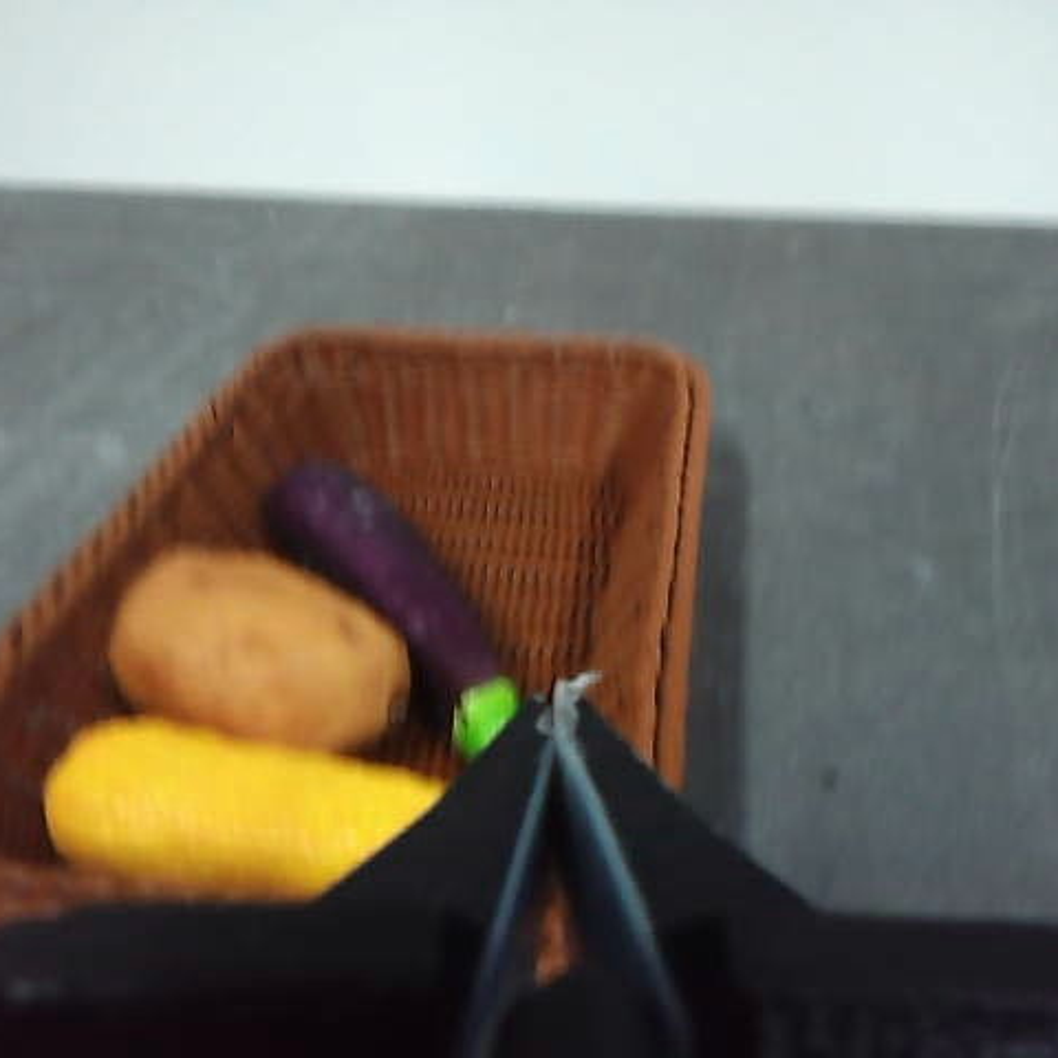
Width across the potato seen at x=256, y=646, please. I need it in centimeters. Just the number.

5

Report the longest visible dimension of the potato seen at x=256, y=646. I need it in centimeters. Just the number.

9

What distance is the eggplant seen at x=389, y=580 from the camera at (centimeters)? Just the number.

32

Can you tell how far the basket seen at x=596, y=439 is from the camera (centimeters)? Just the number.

43

